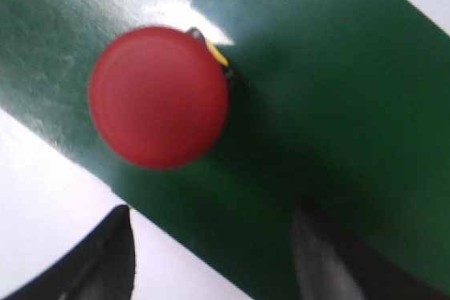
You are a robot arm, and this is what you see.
In this picture, the red button is left of the gripper or right?
Answer: Left
